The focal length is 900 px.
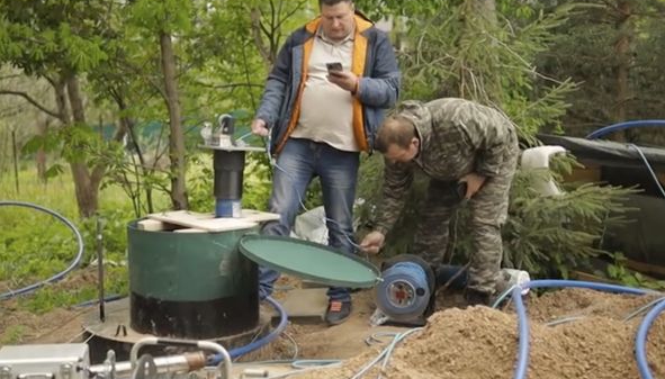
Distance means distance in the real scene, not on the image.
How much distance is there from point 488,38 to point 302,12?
7.80 ft

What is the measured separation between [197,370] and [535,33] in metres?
3.53

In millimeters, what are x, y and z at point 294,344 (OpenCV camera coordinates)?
(-200, 812, 4655)

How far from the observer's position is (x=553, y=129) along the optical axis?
7594mm

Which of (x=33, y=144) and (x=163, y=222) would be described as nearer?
(x=163, y=222)

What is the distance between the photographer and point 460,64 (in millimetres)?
5738

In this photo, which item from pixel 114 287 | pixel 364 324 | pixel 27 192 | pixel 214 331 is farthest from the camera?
pixel 27 192

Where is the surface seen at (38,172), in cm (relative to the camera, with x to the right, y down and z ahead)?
(-404, -23, 1226)

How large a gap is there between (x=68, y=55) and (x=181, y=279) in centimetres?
195

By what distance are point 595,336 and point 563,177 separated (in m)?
2.63

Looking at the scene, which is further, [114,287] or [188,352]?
[114,287]

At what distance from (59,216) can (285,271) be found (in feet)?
6.59

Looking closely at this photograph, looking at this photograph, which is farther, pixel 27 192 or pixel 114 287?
pixel 27 192

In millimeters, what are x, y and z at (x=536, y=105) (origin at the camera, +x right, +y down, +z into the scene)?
(1340, -553, 5980)

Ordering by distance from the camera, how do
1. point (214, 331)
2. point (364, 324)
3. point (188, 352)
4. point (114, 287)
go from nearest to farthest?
point (188, 352) < point (214, 331) < point (364, 324) < point (114, 287)

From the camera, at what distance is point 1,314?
5519 mm

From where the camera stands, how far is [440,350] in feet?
12.1

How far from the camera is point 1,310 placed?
5.60 m

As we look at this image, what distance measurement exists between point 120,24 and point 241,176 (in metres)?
2.63

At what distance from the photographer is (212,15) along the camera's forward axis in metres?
6.76

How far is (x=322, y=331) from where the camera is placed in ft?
16.3

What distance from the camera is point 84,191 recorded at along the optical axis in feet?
29.8

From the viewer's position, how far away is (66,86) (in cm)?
830
